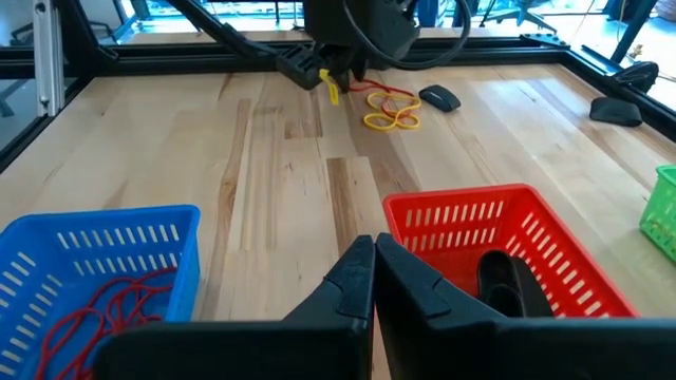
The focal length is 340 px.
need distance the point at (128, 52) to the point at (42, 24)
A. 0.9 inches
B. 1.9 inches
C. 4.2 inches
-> C
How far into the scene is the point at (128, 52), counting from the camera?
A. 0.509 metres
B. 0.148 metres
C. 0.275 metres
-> A
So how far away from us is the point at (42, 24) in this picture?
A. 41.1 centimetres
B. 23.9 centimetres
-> A
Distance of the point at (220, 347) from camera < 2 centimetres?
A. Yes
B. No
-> B
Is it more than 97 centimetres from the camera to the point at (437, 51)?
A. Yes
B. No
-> B
